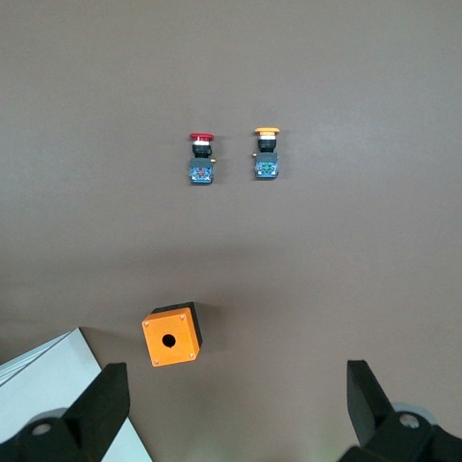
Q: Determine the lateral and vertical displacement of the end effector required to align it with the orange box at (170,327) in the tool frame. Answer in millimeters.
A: The in-plane displacement from the gripper axis to the orange box at (170,327) amounts to 128 millimeters left and 137 millimeters down.
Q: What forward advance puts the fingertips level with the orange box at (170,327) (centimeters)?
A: Along the gripper's pointing direction, the orange box at (170,327) lies ahead of the fingertips by 40.6 centimeters.
